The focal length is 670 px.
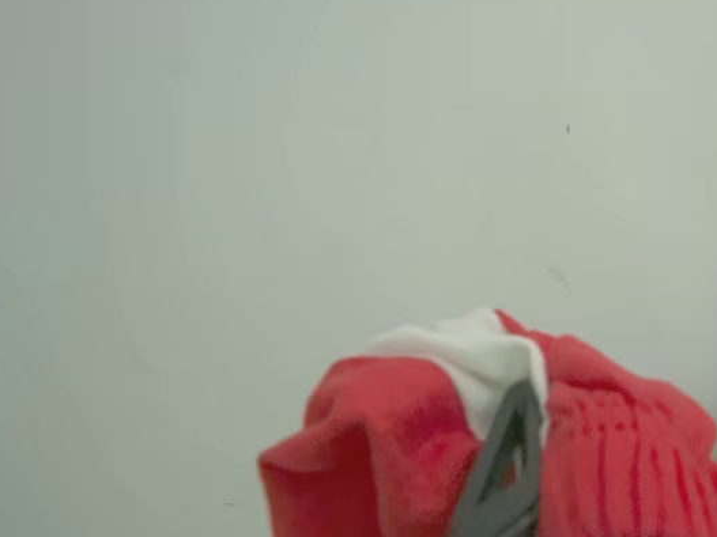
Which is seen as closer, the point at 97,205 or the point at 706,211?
the point at 97,205

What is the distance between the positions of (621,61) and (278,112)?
35.3 centimetres

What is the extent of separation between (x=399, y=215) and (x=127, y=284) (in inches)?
9.52

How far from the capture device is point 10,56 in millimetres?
557

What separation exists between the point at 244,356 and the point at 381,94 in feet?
0.898

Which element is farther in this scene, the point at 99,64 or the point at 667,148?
the point at 667,148

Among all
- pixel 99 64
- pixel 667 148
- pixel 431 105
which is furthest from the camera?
pixel 667 148

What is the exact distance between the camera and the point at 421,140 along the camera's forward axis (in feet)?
2.140

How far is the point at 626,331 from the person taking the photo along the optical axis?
790mm

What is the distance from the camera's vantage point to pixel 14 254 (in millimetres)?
594

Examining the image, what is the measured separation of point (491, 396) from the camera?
10.3 centimetres

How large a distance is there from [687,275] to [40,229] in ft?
2.246

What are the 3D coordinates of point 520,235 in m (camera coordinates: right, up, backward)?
(0.173, 0.038, -0.709)

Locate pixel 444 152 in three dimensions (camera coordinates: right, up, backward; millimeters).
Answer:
(84, 112, -661)

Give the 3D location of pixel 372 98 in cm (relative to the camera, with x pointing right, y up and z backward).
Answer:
(1.6, 15.1, -63.0)

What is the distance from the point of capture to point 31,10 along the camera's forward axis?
552 millimetres

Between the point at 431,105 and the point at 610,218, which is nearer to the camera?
the point at 431,105

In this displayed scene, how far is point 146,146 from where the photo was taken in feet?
1.954

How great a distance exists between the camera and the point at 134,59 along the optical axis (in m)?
0.577

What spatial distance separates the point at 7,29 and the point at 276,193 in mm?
213

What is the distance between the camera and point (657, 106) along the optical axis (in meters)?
0.708

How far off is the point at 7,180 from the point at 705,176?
2.271 ft

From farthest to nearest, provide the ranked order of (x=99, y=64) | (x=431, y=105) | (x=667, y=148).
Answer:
(x=667, y=148)
(x=431, y=105)
(x=99, y=64)
